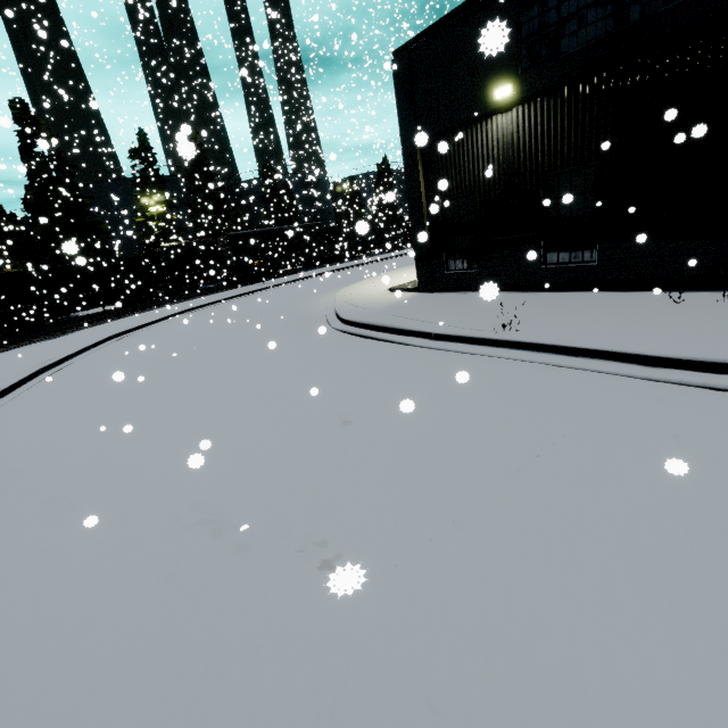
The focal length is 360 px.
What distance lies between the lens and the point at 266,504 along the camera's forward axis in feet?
13.6

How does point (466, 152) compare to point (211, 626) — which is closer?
point (211, 626)

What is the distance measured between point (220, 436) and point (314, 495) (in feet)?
8.56

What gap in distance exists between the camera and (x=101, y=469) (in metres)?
5.62

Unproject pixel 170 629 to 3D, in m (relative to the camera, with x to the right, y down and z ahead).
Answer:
(-1.55, 2.12, 2.91)

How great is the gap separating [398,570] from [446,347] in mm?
5712

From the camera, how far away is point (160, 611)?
308 centimetres

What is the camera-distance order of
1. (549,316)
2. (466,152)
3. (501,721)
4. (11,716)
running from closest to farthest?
(501,721), (11,716), (549,316), (466,152)

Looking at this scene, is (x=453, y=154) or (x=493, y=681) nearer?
(x=493, y=681)

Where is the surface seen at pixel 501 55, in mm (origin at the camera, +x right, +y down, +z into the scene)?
(3677, -8286, 9766)

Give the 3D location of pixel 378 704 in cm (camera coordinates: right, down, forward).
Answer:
(9, 207, 221)

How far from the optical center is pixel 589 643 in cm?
233

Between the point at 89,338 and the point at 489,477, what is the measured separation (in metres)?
21.2

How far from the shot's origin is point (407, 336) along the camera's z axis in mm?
9516

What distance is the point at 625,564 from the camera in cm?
279

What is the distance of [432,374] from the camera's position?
22.9ft

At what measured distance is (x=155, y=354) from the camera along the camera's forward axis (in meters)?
13.2

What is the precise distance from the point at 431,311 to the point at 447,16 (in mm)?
8260

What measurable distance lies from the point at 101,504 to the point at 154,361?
848 cm

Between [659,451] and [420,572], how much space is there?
9.71 ft

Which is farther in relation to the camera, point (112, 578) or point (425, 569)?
point (112, 578)

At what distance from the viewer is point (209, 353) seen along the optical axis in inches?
468

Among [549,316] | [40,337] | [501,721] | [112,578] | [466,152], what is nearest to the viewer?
[501,721]
